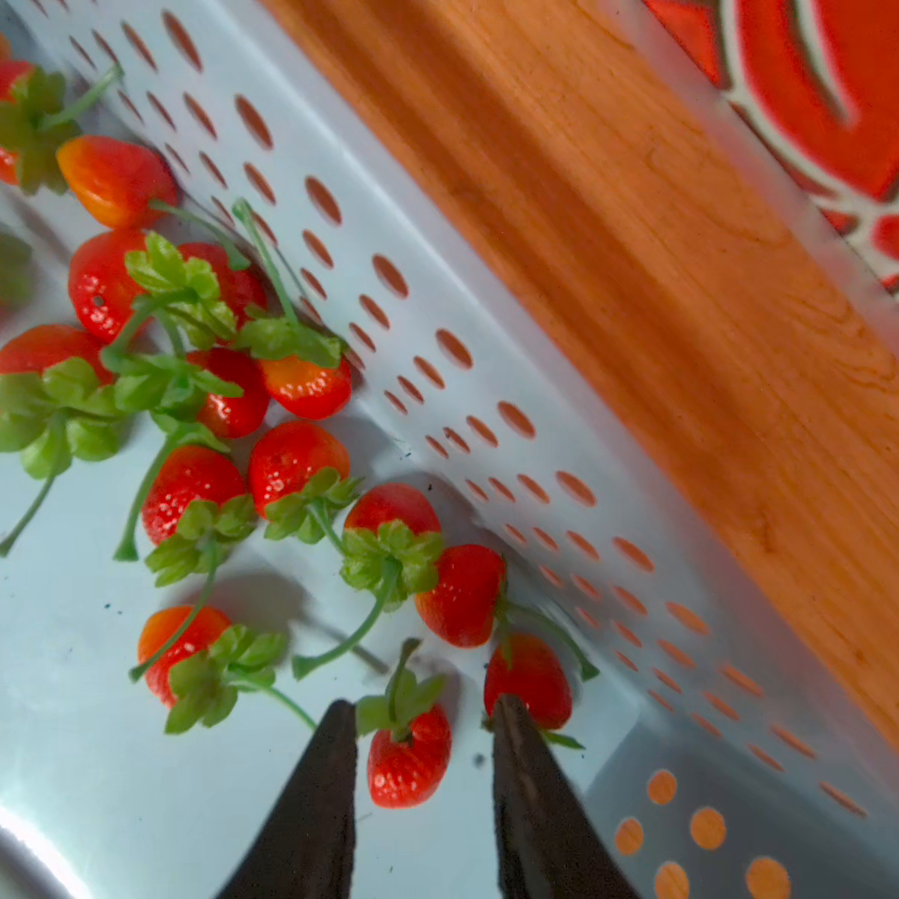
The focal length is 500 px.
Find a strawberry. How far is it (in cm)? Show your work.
Location: (114, 173)
Endpoints: (80, 202), (153, 151)
Span in the image = √((153 − 80)² + (202 − 151)²) = 89 px
Physical span ≈ 2.2 cm
Depth = focal length × physical span ÷ span in the image = 500 × 2.2 ÷ 89 = 12.4 cm
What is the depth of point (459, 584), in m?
0.13
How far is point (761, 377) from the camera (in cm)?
18.5
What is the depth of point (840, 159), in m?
0.20
